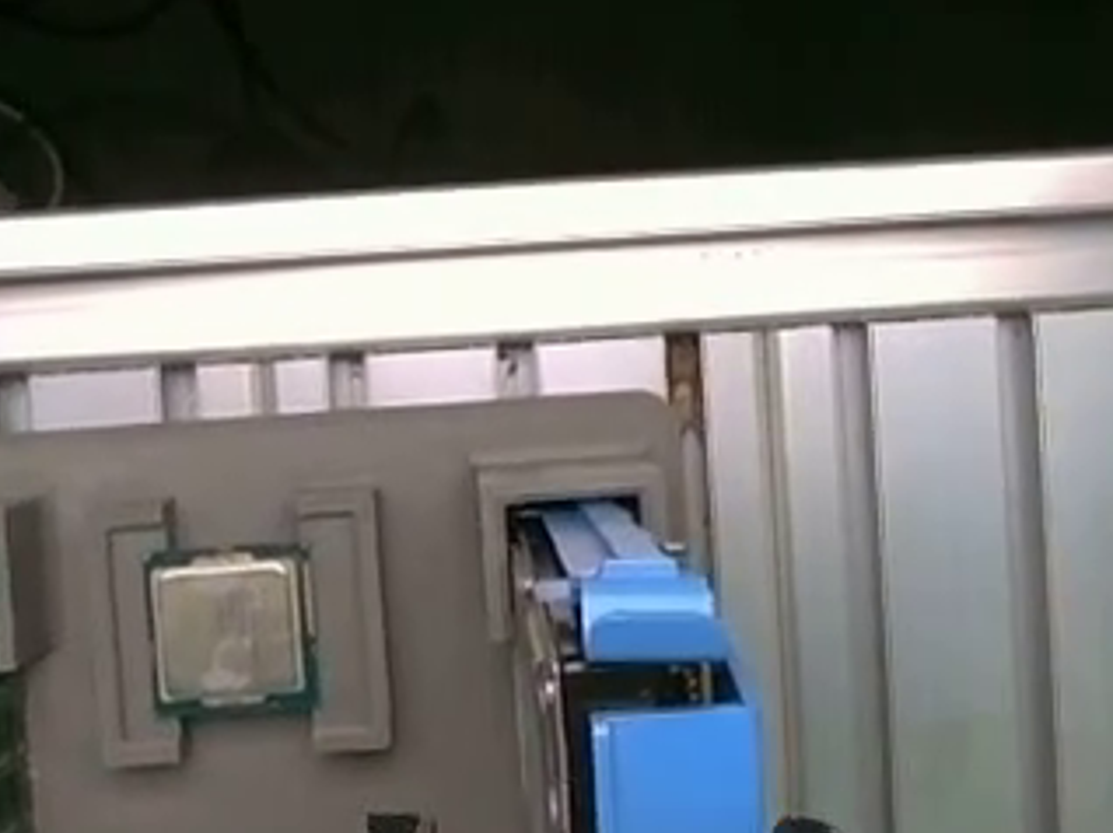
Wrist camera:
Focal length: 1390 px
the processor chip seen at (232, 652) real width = 3.5 cm
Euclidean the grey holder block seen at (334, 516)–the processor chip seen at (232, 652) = 3.7 cm
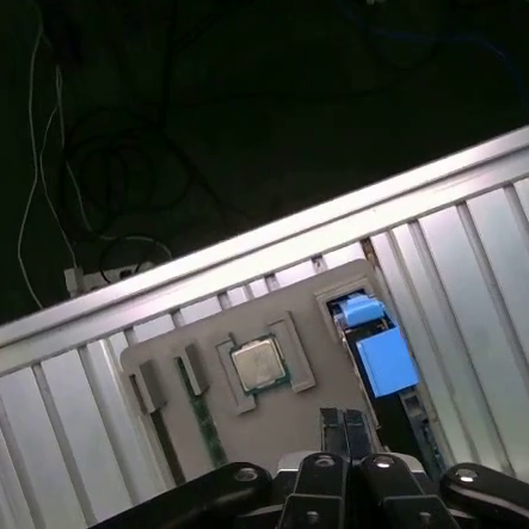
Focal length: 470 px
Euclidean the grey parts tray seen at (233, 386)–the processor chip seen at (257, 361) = 2.7 cm
